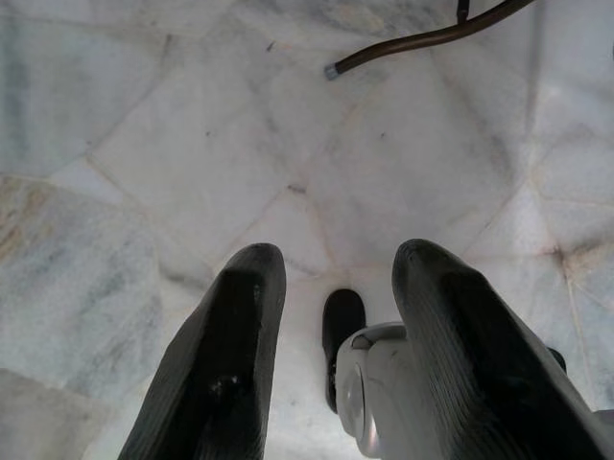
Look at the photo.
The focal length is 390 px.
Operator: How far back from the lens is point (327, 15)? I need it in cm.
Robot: 73.3
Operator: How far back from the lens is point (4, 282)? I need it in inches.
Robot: 26.7
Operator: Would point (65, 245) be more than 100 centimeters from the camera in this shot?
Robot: No
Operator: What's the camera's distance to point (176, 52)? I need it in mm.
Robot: 734
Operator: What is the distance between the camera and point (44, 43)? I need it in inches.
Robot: 31.0
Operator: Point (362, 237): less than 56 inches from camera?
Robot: Yes
